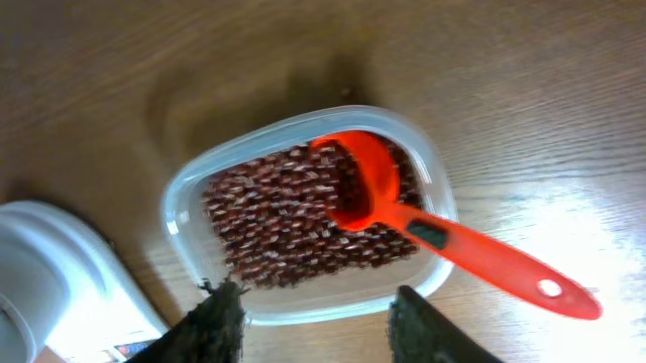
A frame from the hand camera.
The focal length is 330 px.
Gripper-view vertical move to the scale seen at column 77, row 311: Down
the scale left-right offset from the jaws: Left by 0.23 m
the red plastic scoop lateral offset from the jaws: Right by 0.07 m
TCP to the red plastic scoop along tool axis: 0.03 m
